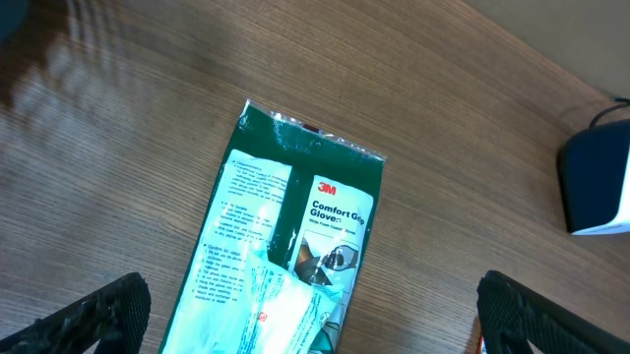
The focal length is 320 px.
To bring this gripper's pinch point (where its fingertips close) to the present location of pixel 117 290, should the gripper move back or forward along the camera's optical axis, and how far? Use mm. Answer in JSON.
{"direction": "back", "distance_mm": 17}

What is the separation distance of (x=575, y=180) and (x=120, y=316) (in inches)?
17.13

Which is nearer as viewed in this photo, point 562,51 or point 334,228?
point 334,228

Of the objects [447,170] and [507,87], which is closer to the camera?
[447,170]

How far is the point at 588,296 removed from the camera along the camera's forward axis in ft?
1.144

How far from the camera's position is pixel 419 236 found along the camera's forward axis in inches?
11.89

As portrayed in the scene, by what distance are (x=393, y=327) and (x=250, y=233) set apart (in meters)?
0.149

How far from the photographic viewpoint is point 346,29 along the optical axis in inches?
12.99

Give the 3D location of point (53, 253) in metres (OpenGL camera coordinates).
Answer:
(-0.181, -0.051, -0.215)

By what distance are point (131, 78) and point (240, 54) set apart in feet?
0.303

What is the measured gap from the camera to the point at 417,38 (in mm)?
357

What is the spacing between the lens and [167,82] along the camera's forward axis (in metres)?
0.263

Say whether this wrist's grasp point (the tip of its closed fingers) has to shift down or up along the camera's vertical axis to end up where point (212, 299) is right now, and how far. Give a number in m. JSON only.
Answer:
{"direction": "down", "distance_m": 0.053}

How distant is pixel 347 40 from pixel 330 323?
0.875 feet

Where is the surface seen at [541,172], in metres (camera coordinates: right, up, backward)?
(0.259, 0.007, -0.369)

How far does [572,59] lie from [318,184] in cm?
40.3

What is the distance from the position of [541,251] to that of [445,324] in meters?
0.147

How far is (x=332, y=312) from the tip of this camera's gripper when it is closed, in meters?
0.163

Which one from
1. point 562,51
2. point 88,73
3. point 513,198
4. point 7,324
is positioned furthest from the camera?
point 562,51

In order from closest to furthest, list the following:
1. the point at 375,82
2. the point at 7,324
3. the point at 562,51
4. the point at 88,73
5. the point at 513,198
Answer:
the point at 7,324, the point at 88,73, the point at 375,82, the point at 513,198, the point at 562,51

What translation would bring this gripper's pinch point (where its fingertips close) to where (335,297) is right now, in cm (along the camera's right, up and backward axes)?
(1.3, -5.9, -15.3)

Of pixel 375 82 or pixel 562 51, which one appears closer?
pixel 375 82

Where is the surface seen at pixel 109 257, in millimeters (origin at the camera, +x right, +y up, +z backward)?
(-149, -56, -224)

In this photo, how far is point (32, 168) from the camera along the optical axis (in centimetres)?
22.2

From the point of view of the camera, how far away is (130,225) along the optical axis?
0.232 metres

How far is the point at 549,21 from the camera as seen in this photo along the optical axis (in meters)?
0.387

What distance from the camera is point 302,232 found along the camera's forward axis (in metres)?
0.256
